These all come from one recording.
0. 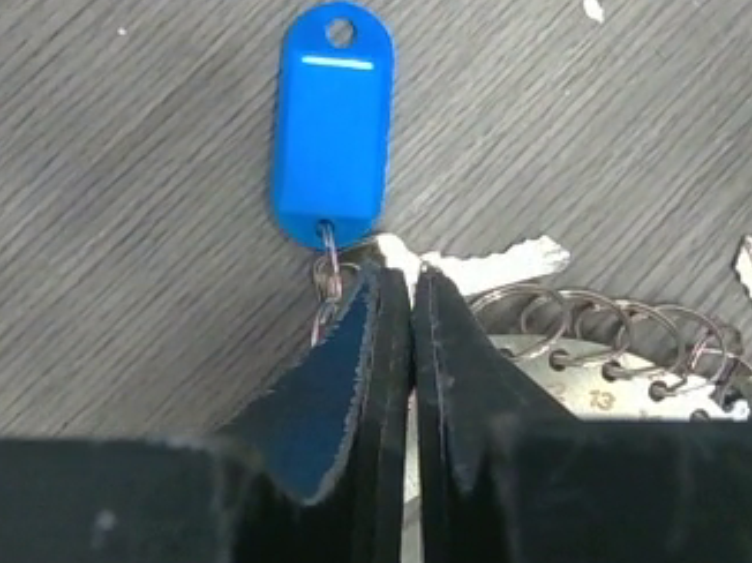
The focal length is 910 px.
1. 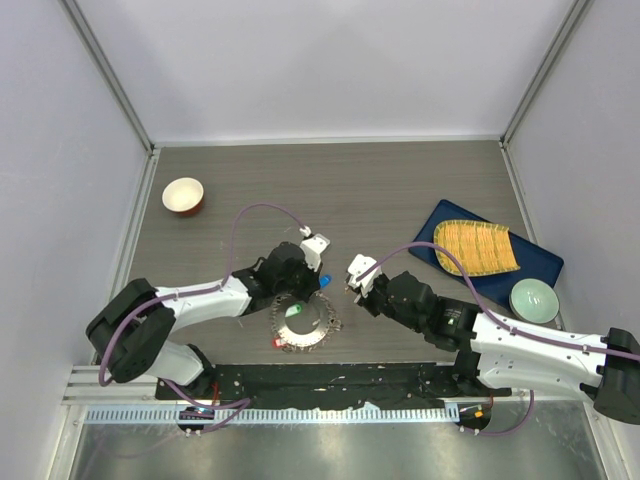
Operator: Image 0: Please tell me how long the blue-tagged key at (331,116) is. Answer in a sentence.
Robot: I'd guess 4.8 centimetres.
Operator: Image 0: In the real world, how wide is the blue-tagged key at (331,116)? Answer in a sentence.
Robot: I'd say 2.2 centimetres.
